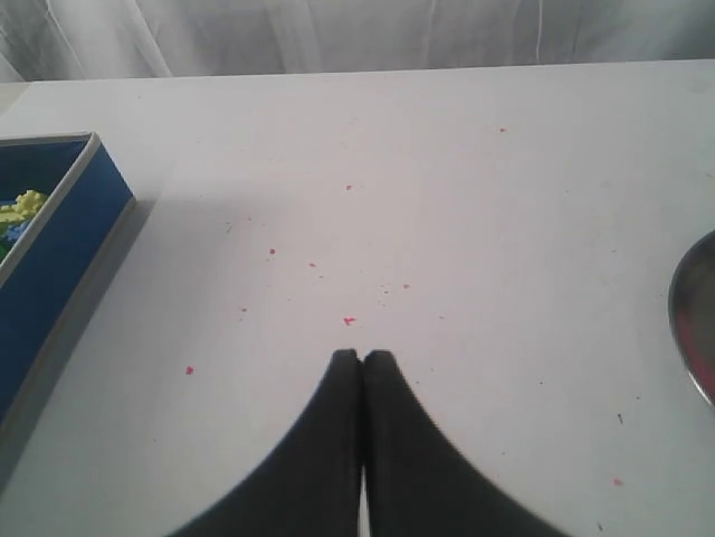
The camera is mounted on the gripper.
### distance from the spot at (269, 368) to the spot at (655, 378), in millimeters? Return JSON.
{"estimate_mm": 288}

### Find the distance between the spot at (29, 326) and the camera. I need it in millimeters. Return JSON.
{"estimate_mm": 460}

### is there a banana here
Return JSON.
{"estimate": false}

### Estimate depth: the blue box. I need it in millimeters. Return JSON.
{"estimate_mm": 482}

